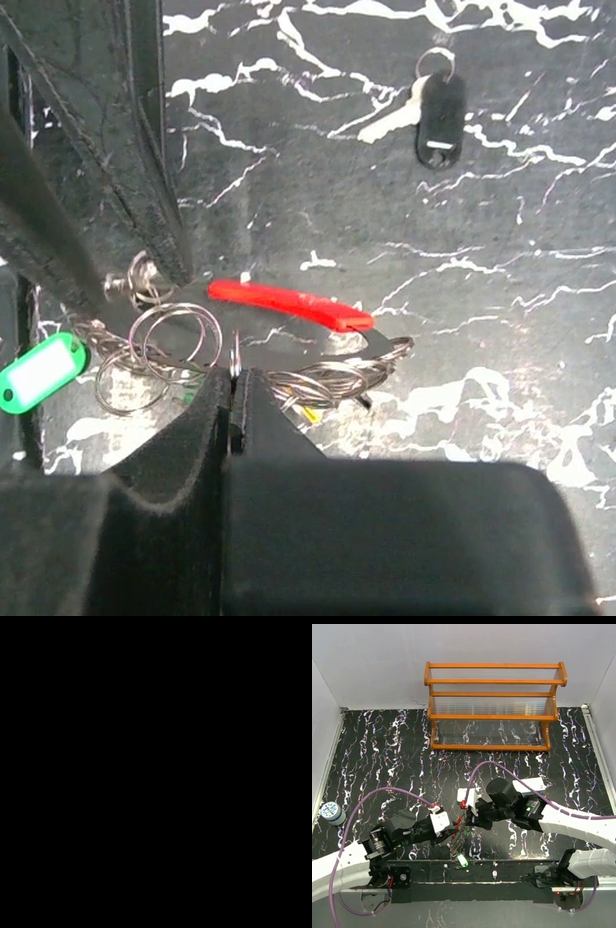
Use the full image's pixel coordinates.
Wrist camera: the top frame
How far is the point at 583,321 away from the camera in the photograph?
0.273m

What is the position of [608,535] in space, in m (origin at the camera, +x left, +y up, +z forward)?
(-0.136, -0.104, 0.263)

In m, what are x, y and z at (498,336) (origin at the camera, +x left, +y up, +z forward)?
(-0.089, -0.014, 0.268)

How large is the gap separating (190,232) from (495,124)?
15.8 cm

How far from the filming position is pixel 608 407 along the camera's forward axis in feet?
0.885

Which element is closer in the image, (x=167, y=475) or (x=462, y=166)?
(x=167, y=475)

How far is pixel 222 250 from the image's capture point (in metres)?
0.260

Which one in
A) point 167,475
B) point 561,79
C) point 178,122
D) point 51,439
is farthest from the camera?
point 561,79

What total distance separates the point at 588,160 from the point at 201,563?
11.37 inches

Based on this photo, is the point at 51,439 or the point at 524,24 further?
the point at 524,24

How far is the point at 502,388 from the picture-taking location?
26.6 centimetres

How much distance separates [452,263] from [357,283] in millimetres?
47

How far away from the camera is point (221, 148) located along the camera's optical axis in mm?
266

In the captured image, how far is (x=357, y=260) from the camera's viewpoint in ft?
0.872

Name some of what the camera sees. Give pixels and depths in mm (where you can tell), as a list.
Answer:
- green key (41, 372): 242 mm
- wire rings (171, 339)
- keyring (286, 302)

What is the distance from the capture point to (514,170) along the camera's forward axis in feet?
0.915

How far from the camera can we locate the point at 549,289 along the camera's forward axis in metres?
0.274

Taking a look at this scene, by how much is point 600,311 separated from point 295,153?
164 millimetres
